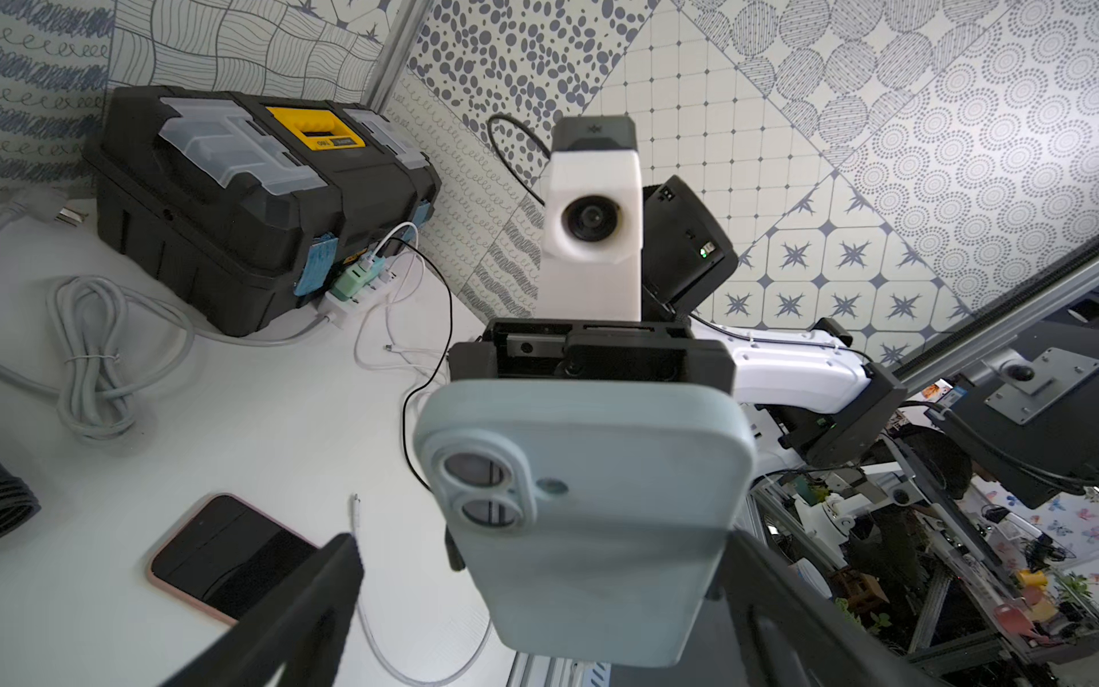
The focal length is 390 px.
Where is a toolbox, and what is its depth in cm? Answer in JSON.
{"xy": [249, 192], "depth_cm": 37.7}
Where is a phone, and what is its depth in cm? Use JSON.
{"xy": [230, 554], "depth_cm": 32.9}
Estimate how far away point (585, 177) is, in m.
0.129
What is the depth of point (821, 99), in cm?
56.8
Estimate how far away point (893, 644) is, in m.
2.565
